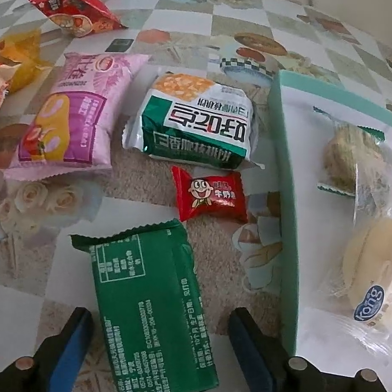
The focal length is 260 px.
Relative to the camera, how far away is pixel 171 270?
97 mm

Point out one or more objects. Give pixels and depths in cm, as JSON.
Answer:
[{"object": "teal tray", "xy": [287, 215], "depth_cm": 12.5}, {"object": "green packet", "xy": [150, 317], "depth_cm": 8.8}]

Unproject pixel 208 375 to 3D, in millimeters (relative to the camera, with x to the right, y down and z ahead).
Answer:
(7, 65, 80)

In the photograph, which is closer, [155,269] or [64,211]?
[155,269]

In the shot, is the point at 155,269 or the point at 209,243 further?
the point at 209,243

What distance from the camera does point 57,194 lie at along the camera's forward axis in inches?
5.27

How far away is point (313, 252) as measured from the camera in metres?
0.13

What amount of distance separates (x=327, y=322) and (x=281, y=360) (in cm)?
6.5

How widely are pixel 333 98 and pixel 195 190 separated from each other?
13.7cm

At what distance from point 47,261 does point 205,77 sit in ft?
0.55

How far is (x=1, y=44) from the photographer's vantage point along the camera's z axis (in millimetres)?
141

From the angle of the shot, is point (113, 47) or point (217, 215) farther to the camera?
point (113, 47)

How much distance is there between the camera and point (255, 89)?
0.620 feet

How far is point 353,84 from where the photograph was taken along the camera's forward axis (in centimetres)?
22.2

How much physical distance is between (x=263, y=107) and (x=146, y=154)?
94 millimetres

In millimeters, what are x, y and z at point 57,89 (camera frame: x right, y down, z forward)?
(-75, -65, 127)

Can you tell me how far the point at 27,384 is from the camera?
0.163 feet

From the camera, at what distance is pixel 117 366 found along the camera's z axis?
0.08m
